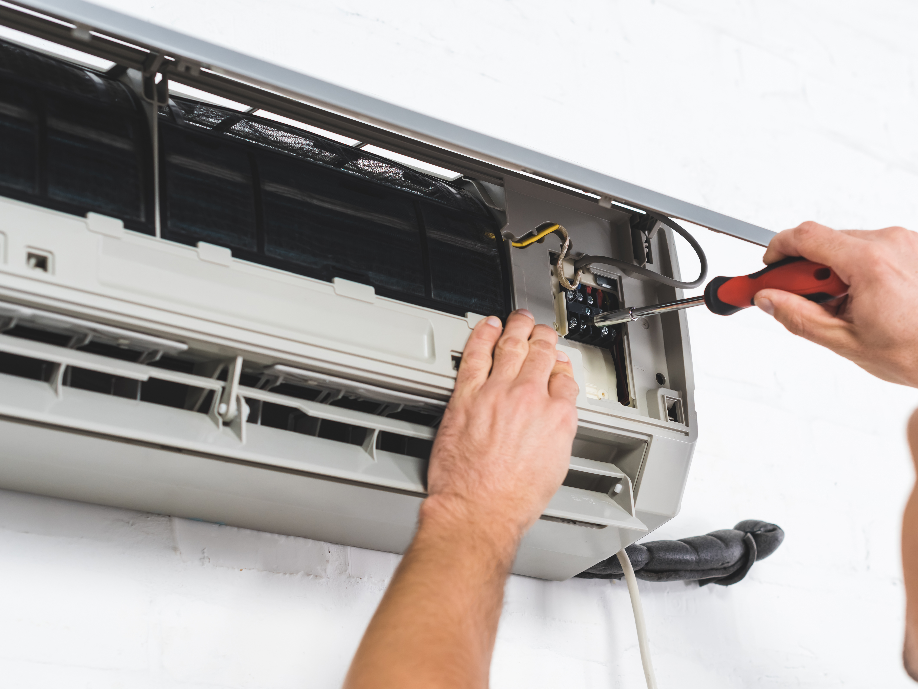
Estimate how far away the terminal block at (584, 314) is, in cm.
128.6
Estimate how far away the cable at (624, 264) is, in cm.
127.3
